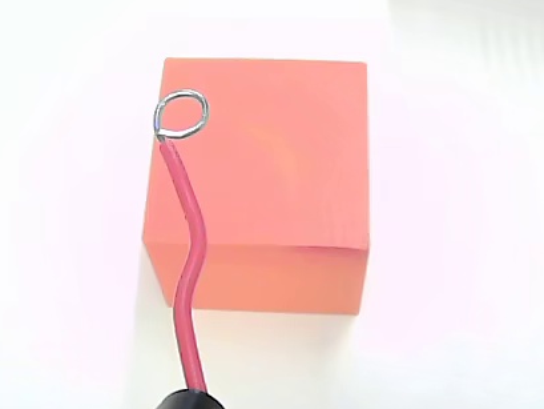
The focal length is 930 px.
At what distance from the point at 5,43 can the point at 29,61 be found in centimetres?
1.4

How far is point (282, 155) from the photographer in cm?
21.9

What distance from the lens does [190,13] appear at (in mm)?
303

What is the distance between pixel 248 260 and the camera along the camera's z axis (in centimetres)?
21.9

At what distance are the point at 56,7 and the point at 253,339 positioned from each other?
0.461 feet

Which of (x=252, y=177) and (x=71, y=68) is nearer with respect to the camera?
(x=252, y=177)

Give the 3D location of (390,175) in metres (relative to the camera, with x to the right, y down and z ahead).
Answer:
(0.035, -0.009, 0.271)

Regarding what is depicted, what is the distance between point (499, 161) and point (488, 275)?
0.038 m

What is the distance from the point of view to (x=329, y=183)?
21.6 centimetres

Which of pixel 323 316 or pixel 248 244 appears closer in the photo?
pixel 248 244

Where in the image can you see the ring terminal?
(181, 112)

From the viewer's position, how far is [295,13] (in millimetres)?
301

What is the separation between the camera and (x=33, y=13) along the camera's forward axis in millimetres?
307

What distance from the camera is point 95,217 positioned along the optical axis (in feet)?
0.883

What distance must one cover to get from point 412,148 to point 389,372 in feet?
0.231

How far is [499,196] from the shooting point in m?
0.267

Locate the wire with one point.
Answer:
(193,263)

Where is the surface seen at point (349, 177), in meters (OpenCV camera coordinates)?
(0.018, -0.006, 0.216)

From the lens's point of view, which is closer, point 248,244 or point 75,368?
point 248,244
